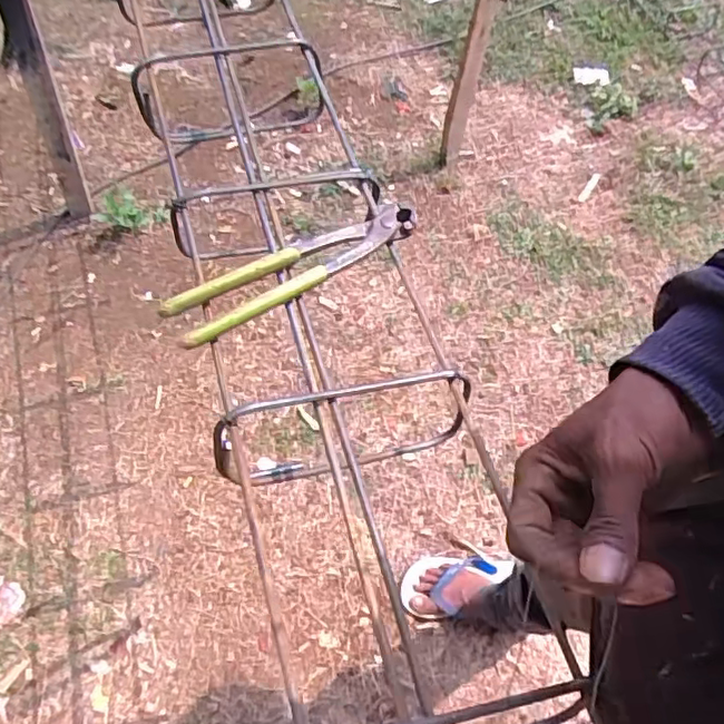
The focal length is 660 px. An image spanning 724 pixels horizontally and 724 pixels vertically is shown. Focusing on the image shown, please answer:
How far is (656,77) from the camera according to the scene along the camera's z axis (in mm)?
2092

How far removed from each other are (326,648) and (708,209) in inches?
58.58

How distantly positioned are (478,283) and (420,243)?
0.178m

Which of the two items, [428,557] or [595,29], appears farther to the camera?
[595,29]

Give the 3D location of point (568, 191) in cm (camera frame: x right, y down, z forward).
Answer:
(57.4, -47.5, 183.6)

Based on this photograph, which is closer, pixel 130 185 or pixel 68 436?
pixel 68 436

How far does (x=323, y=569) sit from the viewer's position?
4.052 ft

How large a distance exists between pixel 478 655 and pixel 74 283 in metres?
1.191

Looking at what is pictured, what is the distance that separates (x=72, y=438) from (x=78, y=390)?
0.348ft

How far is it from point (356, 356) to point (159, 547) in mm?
563

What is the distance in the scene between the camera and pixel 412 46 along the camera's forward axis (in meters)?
2.148

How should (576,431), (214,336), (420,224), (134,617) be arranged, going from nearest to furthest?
1. (576,431)
2. (214,336)
3. (134,617)
4. (420,224)

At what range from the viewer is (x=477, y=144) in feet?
6.248

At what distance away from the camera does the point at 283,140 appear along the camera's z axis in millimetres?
1775

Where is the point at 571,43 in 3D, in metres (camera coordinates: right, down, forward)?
(0.689, -1.043, 2.167)

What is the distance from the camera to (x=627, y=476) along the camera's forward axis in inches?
11.54

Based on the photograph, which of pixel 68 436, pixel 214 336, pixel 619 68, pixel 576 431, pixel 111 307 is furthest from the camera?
pixel 619 68

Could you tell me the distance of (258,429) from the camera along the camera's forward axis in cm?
137.6

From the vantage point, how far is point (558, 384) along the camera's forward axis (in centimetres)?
146.9

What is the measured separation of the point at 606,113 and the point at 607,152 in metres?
0.165

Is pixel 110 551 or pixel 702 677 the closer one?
pixel 702 677

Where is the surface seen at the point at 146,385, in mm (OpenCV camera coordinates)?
(-461, 51, 1413)

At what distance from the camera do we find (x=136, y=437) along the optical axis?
53.49 inches
